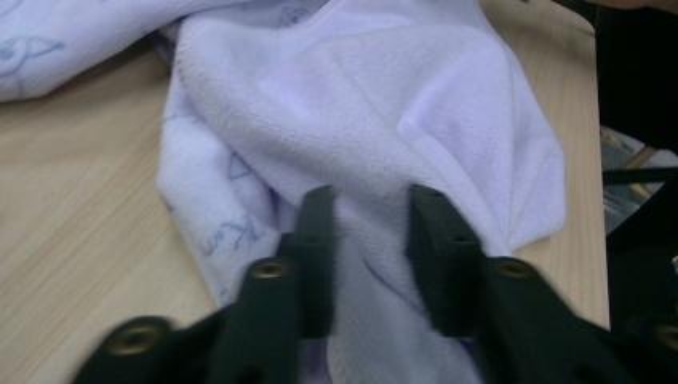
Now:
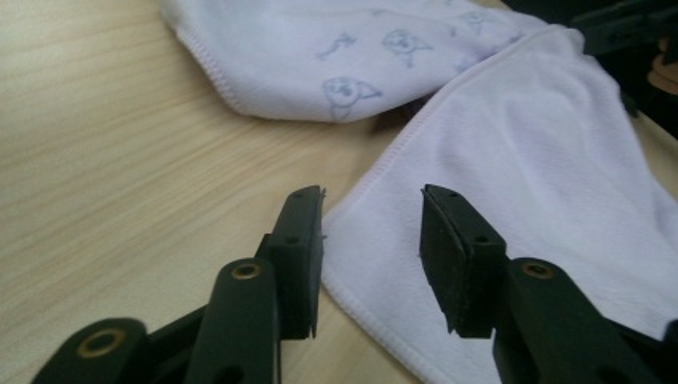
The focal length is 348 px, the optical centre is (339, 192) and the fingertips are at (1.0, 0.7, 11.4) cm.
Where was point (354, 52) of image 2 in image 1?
[41, 2]
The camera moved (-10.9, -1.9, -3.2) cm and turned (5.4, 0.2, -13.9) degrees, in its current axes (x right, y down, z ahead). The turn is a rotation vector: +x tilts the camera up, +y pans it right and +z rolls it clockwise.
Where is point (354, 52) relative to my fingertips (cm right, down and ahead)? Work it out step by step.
Same point in image 1: (41, 2)
Lens distortion: small
Corrected for the turn = (41, 2) rotated by (-5.4, -0.2, 13.9) degrees = (103, -20)
Shift in x = 103 - 354 = -251 px
Pixels from centre = 103 - 339 = -236 px
Depth = (focal length * move right - pixels from centre * move ahead) / shift = (348 * (-10.9) - (-236) * (-3.2)) / (-251) = (-3793.2 - 755.2) / (-251) = -4548.4 / (-251) = 18.1 cm
Right of the camera = (x - centre x) * depth / focal length = (354 - 339) * 18.1 / 348 = 0.8 cm
Down from the camera = (y - centre y) * depth / focal length = (52 - 192) * 18.1 / 348 = -7.3 cm
From the fingertips = (right, down, depth) - fingertips = (0.8, -7.3, 18.1) - (1.0, 0.7, 11.4) = (-0.2, -8.0, 6.7) cm
Would closing now pinch that exact spot? no
